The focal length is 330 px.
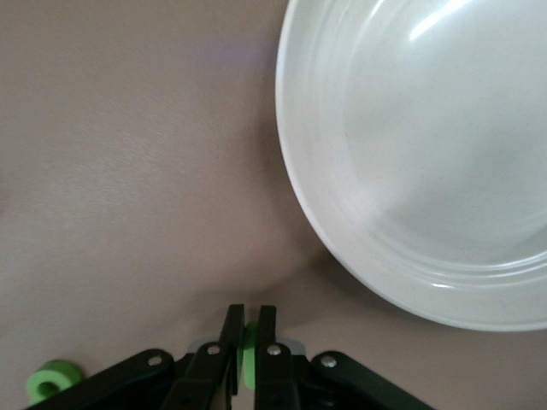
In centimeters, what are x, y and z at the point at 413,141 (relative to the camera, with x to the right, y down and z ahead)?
(6.2, -2.9, 14.8)

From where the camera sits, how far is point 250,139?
0.502ft

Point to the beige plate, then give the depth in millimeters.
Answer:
[342,248], 138 millimeters

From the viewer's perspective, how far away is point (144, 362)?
10.8 centimetres

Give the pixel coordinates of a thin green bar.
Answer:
(249, 357)

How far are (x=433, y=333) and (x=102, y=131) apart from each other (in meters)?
0.192

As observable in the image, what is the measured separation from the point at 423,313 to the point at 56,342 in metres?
0.184

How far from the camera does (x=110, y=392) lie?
96 mm

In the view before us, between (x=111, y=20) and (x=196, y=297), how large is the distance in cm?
13.4

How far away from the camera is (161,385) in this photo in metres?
0.105

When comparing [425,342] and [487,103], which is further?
[425,342]

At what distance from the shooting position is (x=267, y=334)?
132 mm

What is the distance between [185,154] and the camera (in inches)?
6.09

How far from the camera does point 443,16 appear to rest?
138 millimetres

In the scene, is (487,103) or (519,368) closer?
(487,103)

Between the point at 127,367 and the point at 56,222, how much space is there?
92mm

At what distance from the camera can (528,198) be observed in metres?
0.153

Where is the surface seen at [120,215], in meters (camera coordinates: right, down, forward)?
(-0.076, 0.005, 0.160)

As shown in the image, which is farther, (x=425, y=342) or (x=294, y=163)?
(x=425, y=342)
